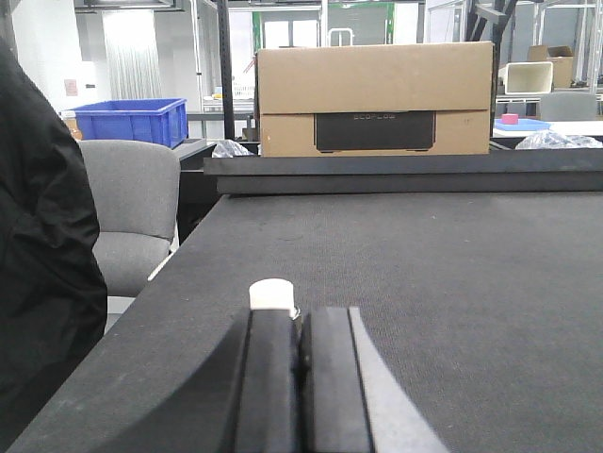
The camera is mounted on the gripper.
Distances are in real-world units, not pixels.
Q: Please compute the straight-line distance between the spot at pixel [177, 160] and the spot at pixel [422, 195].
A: Close to 24.0in.
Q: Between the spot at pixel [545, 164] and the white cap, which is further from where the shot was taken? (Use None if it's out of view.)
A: It would be the spot at pixel [545, 164].
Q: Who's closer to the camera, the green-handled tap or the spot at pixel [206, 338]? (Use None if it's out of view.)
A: None
